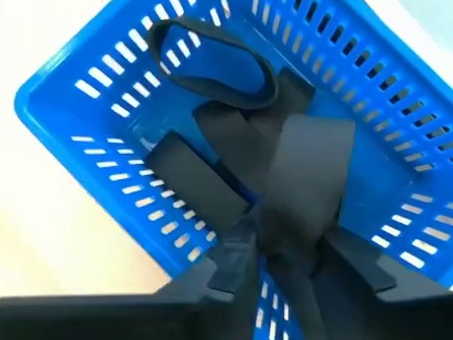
(1) If the gripper were to line up with the blue basket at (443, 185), would it shift left or right?
Solution: right
